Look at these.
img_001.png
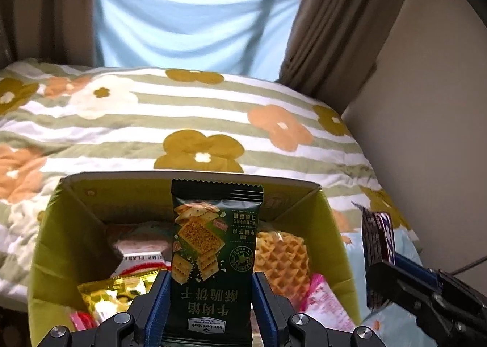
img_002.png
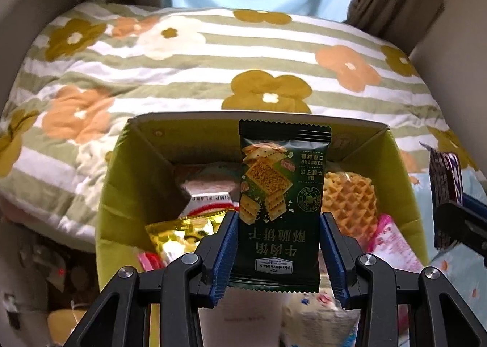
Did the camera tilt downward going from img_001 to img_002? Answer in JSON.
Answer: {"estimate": "yes"}
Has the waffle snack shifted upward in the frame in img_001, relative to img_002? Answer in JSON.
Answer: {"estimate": "no"}
